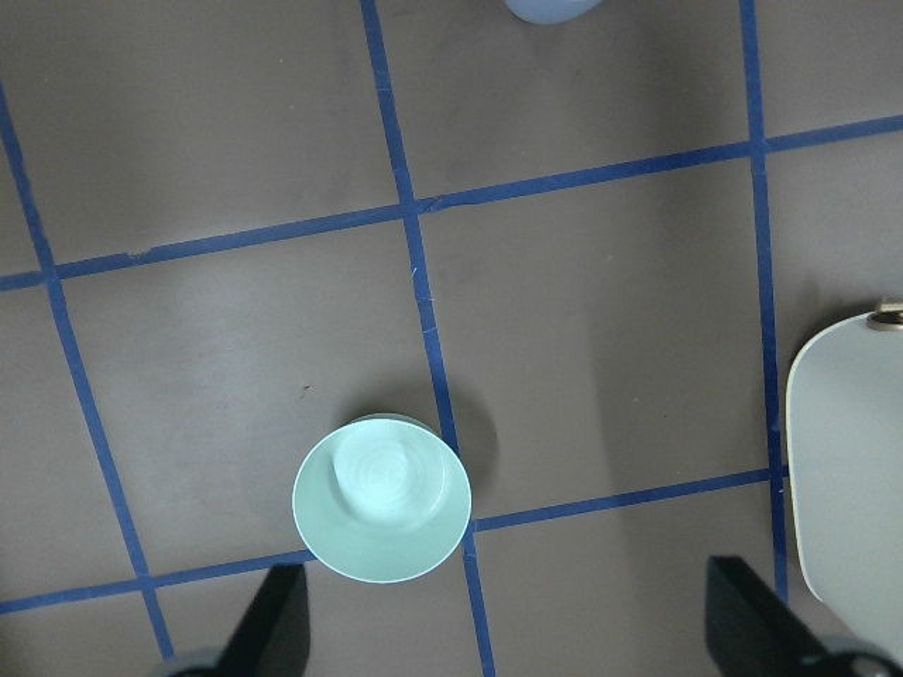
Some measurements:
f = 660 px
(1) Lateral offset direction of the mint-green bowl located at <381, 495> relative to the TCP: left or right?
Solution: left
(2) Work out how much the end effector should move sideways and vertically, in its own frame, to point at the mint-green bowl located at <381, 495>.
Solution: 6.6 centimeters left and 9.2 centimeters down
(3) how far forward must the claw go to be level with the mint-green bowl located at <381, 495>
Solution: about 31.2 centimeters
